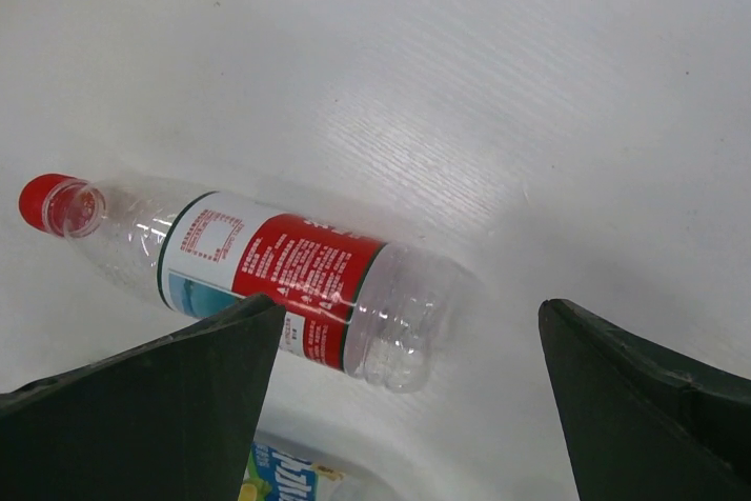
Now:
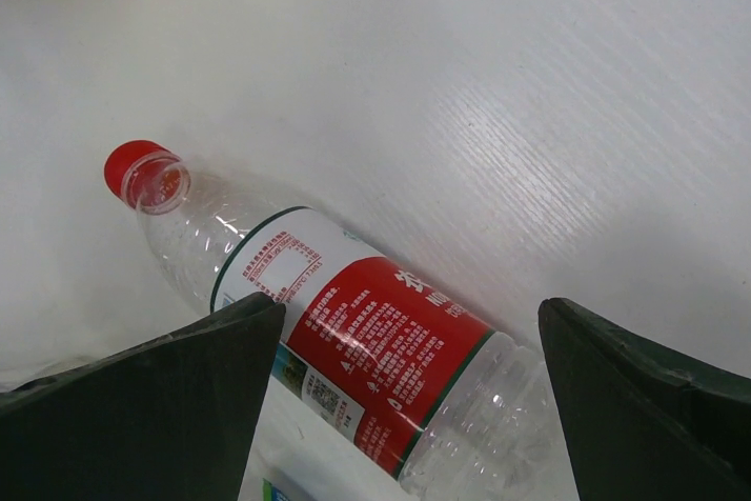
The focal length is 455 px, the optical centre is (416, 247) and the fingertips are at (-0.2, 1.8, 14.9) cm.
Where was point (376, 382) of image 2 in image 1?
[307, 294]
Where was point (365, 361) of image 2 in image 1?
[296, 282]
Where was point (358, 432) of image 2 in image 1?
[304, 338]
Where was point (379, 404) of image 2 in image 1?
[314, 309]
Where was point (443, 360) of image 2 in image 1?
[353, 265]
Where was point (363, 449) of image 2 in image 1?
[311, 353]
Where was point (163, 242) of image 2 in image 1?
[103, 255]
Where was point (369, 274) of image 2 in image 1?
[284, 224]
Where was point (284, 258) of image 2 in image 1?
[212, 228]
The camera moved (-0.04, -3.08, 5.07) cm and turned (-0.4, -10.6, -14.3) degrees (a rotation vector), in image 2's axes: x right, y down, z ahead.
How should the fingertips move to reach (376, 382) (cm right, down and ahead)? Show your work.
In image 1: (307, 294)
Lens distortion: small
Corrected for the turn = (307, 294) rotated by (0.4, 10.6, 14.3) degrees = (385, 272)
Disparity in y = 272 − 382 = -110 px
Pixels from centre = 272 − 247 = 25 px
Depth = (focal length × move down − pixels from centre × move ahead) ÷ disparity = (455 × (-3.08) − 25 × 5.07) ÷ (-110) = (-1401.4 − 126.75) ÷ (-110) = -1528.15 ÷ (-110) = 13.9 cm
Right of the camera = (x − centre x) × depth ÷ focal length = (376 − 416) × 13.9 ÷ 455 = -1.2 cm
Down from the camera = (y − centre y) × depth ÷ focal length = (382 − 247) × 13.9 ÷ 455 = 4.1 cm
Offset = (right, down, depth) − fingertips = (-1.2, 4.1, 13.9) − (-0.2, 1.8, 14.9) = (-1.0, 2.3, -1.0) cm
Between the fingers? yes
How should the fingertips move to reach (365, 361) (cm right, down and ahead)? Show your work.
In image 1: (296, 282)
Lens distortion: small
Corrected for the turn = (296, 282) rotated by (0.4, 10.6, 14.3) degrees = (378, 258)
Disparity in y = 258 − 361 = -103 px
Pixels from centre = 258 − 247 = 11 px
Depth = (focal length × move down − pixels from centre × move ahead) ÷ disparity = (455 × (-3.08) − 11 × 5.07) ÷ (-103) = (-1401.4 − 55.77) ÷ (-103) = -1457.17 ÷ (-103) = 14.1 cm
Right of the camera = (x − centre x) × depth ÷ focal length = (365 − 416) × 14.1 ÷ 455 = -1.6 cm
Down from the camera = (y − centre y) × depth ÷ focal length = (361 − 247) × 14.1 ÷ 455 = 3.5 cm
Offset = (right, down, depth) − fingertips = (-1.6, 3.5, 14.1) − (-0.2, 1.8, 14.9) = (-1.4, 1.7, -0.8) cm
Between the fingers? yes
